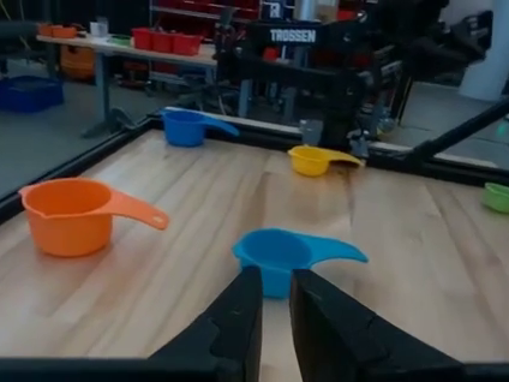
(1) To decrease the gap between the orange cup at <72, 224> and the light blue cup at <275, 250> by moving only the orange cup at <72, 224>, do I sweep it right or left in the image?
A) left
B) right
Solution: B
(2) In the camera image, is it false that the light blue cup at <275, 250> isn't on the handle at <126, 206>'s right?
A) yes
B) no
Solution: A
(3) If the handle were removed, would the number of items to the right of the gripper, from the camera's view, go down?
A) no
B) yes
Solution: A
